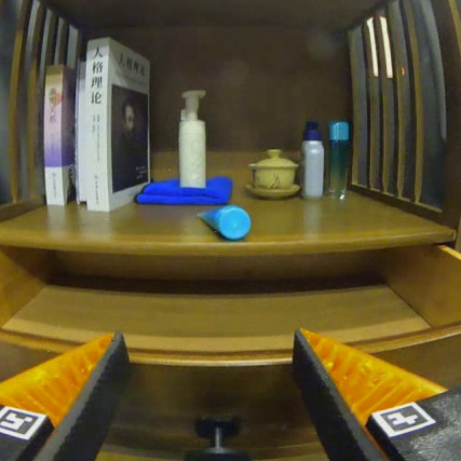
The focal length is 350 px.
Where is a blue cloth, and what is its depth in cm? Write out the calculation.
Position in the image: (161, 191)
Edge pixels: (140, 191), (231, 191)
Apparent size = 231 - 140 = 91 px
Actual size ≈ 13.7 cm
Depth = focal length · actual size / apparent size = 350 · 13.7 / 91 = 52.7 cm
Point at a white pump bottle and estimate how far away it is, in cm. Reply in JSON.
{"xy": [190, 126], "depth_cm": 56.2}
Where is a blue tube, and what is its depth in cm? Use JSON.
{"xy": [228, 220], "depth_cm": 33.4}
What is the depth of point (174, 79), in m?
0.65
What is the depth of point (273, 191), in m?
0.55
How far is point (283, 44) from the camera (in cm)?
63.6
